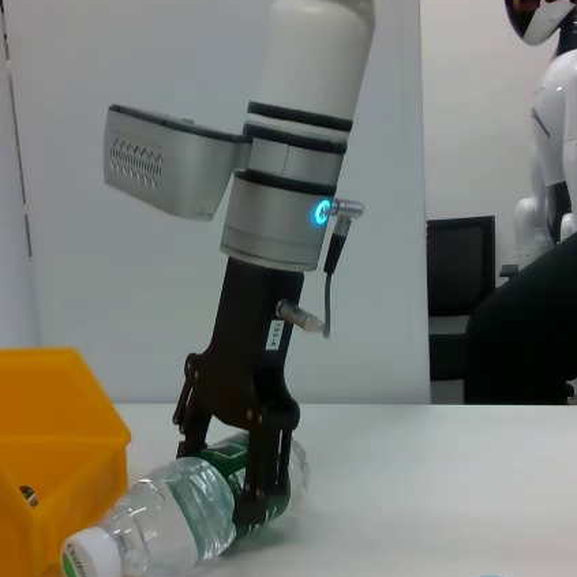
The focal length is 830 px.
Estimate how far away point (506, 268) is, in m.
2.29
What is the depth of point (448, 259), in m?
2.36
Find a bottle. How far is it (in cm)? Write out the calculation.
Pixel: (171, 524)
Endpoints: (66, 574), (241, 486)
Size in the image = √((241 - 66)² + (574 - 486)²) = 196 px
True size ≈ 10.9 cm
Depth = focal length · true size / size in the image = 830 · 10.9 / 196 = 46.2 cm
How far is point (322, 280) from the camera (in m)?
0.78
